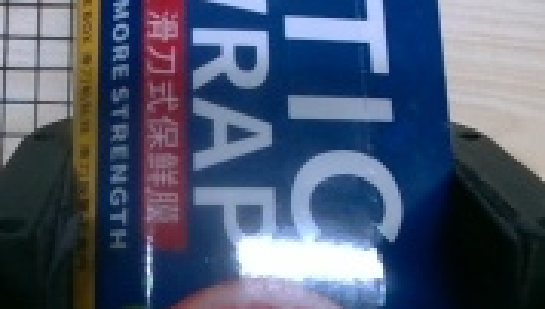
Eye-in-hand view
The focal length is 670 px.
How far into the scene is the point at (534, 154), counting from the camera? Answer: approx. 0.305 m
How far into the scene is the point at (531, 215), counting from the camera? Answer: approx. 0.081 m
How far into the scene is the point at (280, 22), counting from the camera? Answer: approx. 0.089 m
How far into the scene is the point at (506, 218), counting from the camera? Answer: approx. 0.082 m
